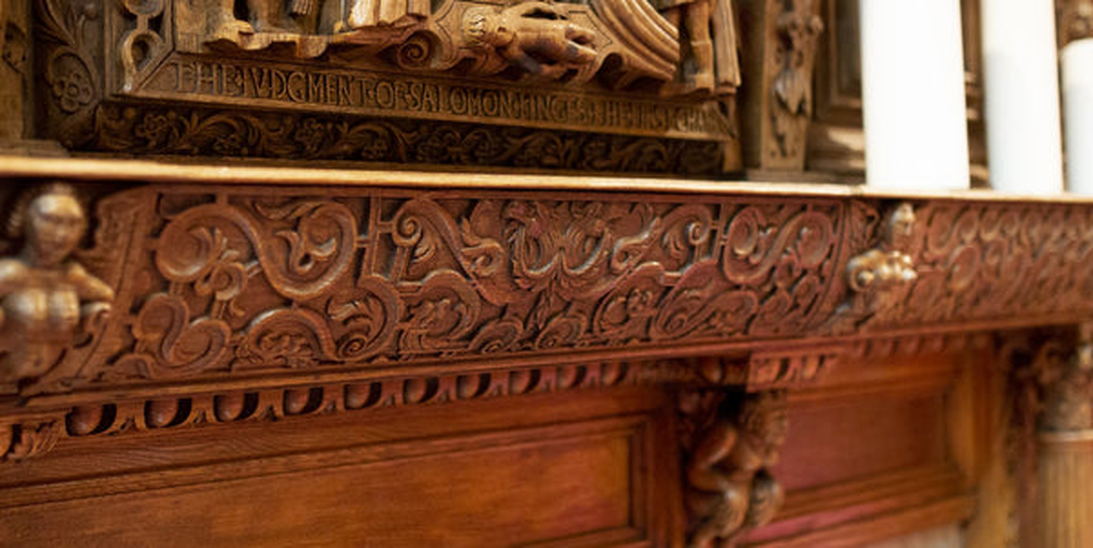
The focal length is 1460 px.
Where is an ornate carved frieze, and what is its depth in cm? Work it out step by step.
Pixel: (439, 281)
Edge pixels: (117, 292), (838, 259)
Size in the image = sqrt((838 - 117)**2 + (292 - 259)**2) = 722 px
Actual size ~ 53.0 cm
Distance = focal length * actual size / size in the image = 1460 * 53.0 / 722 = 107.2 cm
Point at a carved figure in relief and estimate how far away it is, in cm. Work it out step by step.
Pixel: (878, 274)
Edge pixels: (849, 330), (913, 208)
Size in the image = sqrt((913 - 849)**2 + (330 - 208)**2) = 138 px
Actual size ~ 12.2 cm
Distance = focal length * actual size / size in the image = 1460 * 12.2 / 138 = 129.1 cm
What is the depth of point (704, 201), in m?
1.180
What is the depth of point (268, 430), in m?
1.192
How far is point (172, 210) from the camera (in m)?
0.971
